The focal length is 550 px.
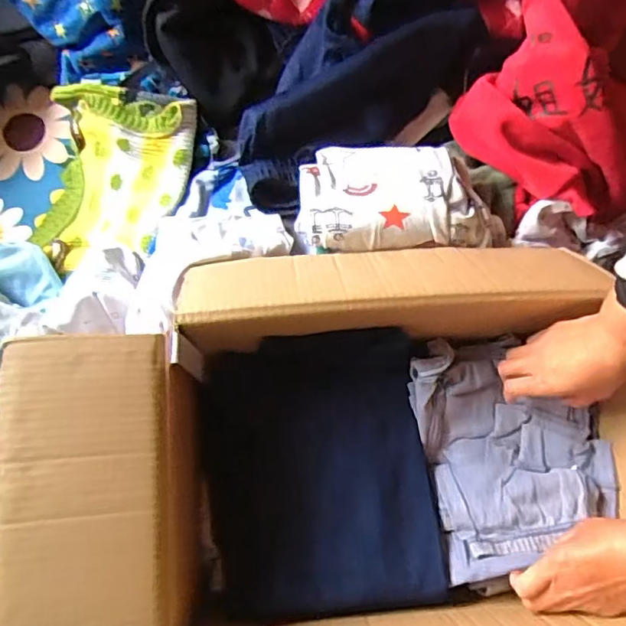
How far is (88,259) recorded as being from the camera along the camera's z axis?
726 millimetres

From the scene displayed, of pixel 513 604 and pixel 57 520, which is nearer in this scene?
pixel 57 520

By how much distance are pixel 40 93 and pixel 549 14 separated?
2.384 ft

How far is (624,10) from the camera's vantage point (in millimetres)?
746

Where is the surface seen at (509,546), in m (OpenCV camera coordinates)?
(0.196, 0.232, 0.552)

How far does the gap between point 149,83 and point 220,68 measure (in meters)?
0.10

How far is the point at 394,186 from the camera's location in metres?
0.63

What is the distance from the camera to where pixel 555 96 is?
63.4 cm

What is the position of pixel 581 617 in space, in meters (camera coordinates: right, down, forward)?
(0.236, 0.267, 0.486)

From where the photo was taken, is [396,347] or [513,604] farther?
[396,347]

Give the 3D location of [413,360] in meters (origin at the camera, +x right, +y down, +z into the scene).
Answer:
(0.108, 0.051, 0.595)

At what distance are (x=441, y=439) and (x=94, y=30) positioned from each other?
69.8cm

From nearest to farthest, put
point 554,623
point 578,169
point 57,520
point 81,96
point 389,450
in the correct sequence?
1. point 57,520
2. point 554,623
3. point 389,450
4. point 578,169
5. point 81,96

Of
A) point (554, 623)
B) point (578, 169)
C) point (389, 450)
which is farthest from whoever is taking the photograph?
point (578, 169)

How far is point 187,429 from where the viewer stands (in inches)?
19.70

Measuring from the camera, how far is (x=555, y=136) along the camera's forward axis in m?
0.65

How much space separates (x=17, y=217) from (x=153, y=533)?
56.4 centimetres

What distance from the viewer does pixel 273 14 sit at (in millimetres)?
696

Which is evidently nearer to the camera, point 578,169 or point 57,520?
point 57,520

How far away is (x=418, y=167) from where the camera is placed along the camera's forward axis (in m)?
0.64

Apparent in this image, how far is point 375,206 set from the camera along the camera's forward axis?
24.67 inches

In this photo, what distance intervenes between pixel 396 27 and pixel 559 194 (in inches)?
10.77

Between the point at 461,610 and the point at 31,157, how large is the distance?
0.84 meters
